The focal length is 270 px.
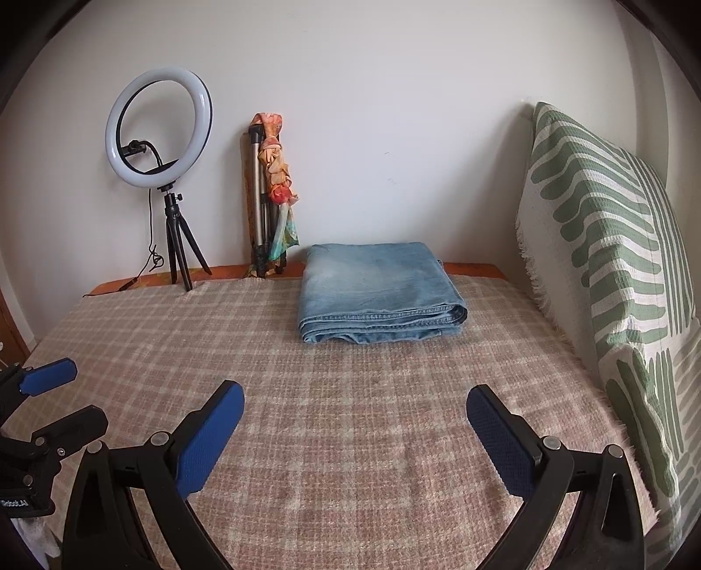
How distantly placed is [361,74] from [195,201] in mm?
440

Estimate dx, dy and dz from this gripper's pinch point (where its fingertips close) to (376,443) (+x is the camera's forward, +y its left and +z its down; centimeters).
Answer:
(11.4, -2.1, 10.1)

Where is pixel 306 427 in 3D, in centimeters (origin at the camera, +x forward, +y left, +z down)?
(25.7, 4.9, 12.7)

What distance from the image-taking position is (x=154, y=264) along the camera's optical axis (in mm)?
567

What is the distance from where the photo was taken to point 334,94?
1.320 feet

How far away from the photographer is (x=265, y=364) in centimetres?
33.2

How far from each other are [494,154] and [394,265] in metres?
0.343

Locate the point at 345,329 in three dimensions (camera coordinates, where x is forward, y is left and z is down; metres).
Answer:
(0.346, 0.012, 0.033)

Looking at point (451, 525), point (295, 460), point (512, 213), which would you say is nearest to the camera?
point (451, 525)

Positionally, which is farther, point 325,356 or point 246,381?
point 325,356

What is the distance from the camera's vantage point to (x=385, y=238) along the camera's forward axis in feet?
1.874

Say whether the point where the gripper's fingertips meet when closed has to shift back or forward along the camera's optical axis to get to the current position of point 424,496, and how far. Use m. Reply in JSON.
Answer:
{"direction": "forward", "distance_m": 0.061}

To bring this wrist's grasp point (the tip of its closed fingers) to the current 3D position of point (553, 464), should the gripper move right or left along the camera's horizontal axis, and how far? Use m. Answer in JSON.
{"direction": "right", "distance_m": 0.054}

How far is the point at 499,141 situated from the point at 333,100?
0.358 m

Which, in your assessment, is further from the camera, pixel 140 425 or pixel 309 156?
pixel 309 156

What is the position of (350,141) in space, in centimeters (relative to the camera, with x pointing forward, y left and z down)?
(45.8, 0.7, -31.6)

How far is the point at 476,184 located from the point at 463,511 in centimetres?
57.7

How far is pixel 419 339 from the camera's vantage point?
0.355 metres

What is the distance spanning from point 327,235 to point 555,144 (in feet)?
1.734

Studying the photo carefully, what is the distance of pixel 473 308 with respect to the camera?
0.438 metres

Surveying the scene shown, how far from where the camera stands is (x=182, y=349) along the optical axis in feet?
1.133

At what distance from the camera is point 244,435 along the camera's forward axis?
0.242 meters

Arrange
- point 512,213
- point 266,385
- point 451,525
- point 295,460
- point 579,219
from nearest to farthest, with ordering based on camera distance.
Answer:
point 451,525
point 295,460
point 266,385
point 579,219
point 512,213

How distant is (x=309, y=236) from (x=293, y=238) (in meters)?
0.053

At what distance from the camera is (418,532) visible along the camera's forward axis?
16.2cm

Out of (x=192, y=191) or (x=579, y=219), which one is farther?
(x=192, y=191)

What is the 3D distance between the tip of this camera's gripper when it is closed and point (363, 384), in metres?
0.188
